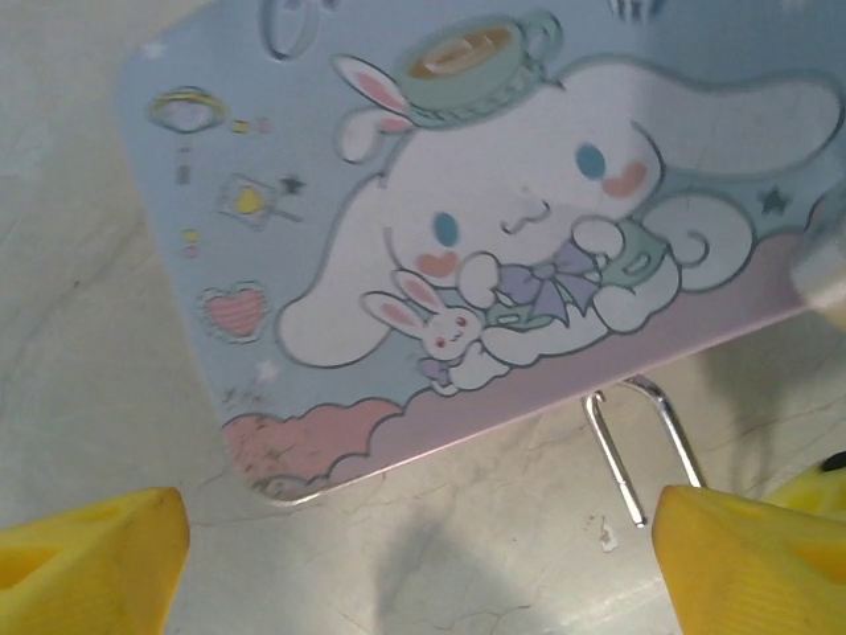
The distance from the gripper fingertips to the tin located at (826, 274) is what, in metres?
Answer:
It's 0.073 m.
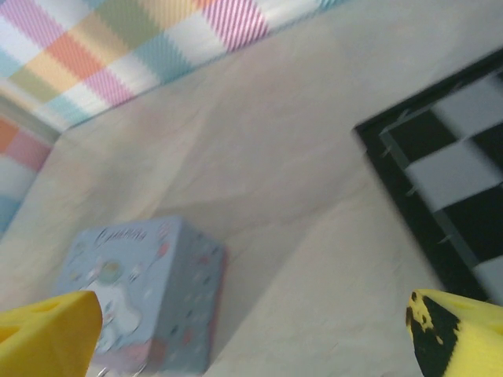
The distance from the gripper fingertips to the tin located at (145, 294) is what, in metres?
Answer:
It's 0.189 m.
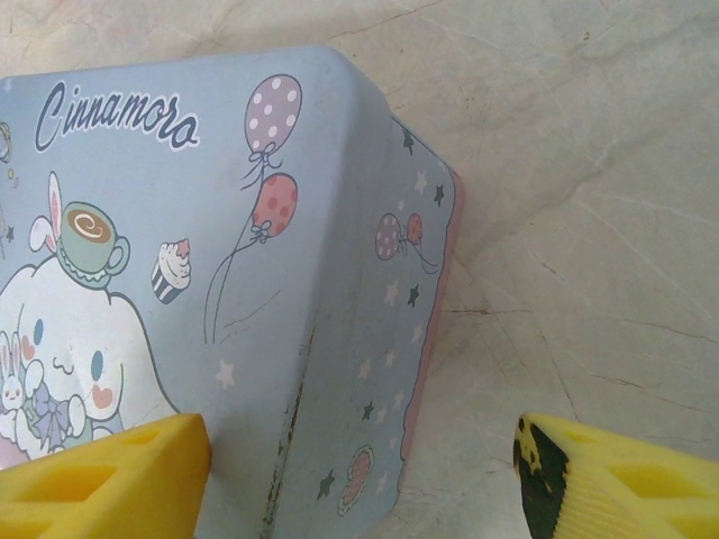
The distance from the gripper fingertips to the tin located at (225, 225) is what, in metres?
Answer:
It's 0.054 m.
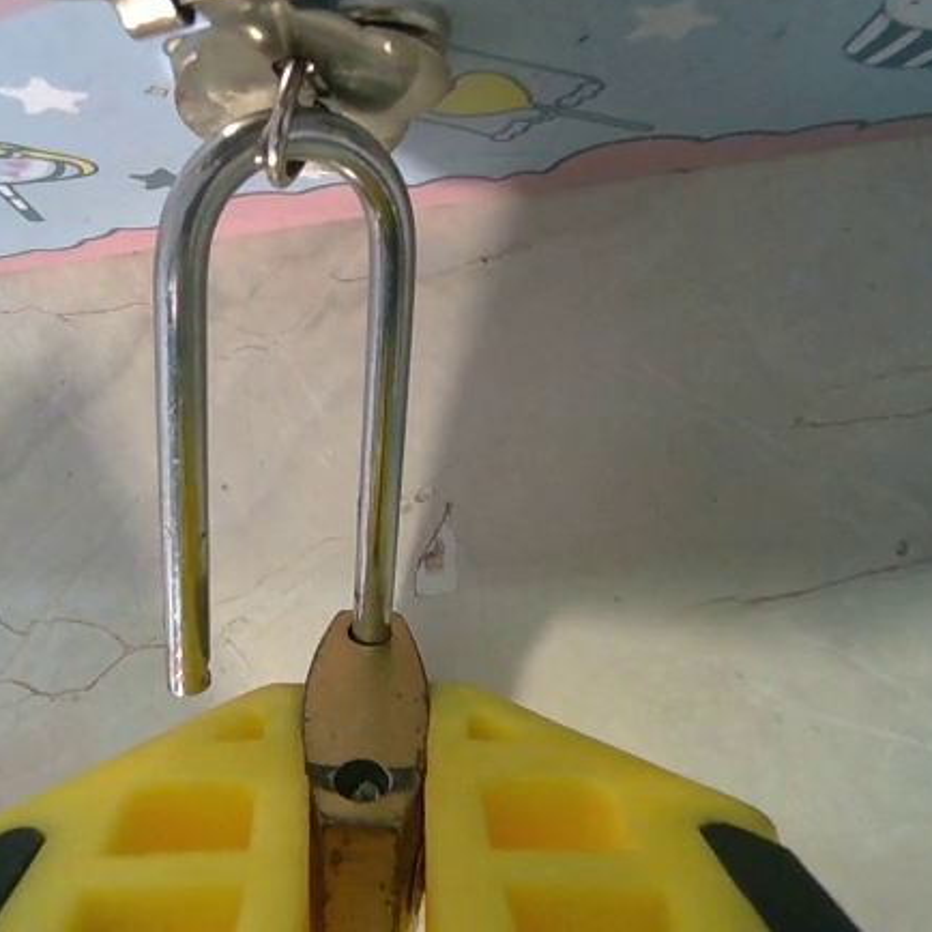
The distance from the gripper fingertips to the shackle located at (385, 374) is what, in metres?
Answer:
It's 0.042 m.
